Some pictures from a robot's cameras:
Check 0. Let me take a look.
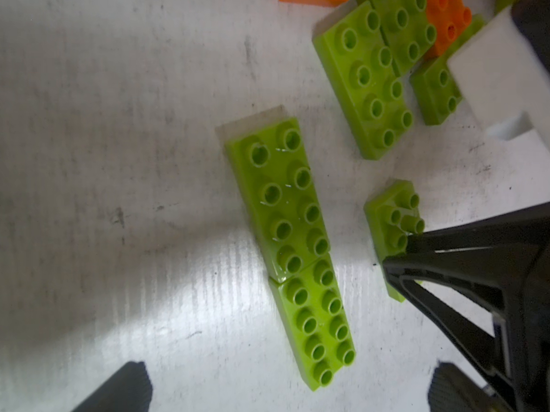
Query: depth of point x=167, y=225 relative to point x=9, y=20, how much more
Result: 0.030 m.
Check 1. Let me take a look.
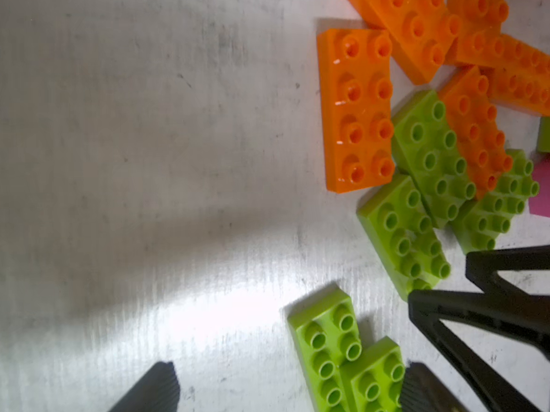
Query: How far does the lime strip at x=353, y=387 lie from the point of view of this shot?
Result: 0.148 m.
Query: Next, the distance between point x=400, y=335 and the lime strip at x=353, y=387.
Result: 0.050 m.
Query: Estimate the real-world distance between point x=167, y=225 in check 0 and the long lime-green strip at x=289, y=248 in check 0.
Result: 0.052 m.
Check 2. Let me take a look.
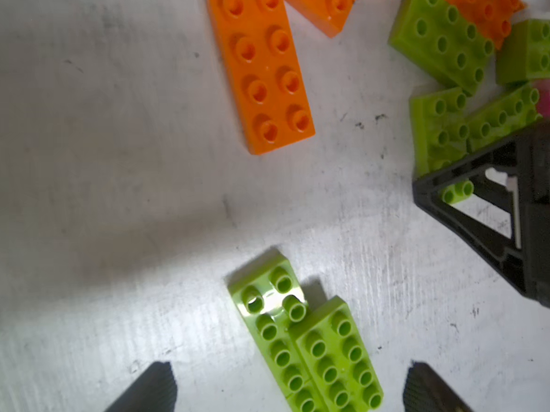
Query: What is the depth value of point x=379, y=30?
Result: 0.161 m.
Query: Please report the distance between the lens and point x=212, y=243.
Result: 0.147 m.
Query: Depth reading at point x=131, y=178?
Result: 0.132 m.
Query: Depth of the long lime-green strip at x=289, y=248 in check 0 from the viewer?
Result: 0.138 m.
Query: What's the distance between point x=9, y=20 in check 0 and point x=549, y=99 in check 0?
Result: 0.149 m.
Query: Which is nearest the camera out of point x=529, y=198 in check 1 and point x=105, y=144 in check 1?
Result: Point x=105, y=144 in check 1.
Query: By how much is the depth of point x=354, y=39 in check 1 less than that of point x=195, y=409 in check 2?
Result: 0.034 m.
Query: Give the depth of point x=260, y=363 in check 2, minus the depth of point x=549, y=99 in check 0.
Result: 0.089 m.
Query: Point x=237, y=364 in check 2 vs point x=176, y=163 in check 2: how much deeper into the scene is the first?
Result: 0.023 m.
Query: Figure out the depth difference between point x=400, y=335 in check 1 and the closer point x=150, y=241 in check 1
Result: 0.062 m.
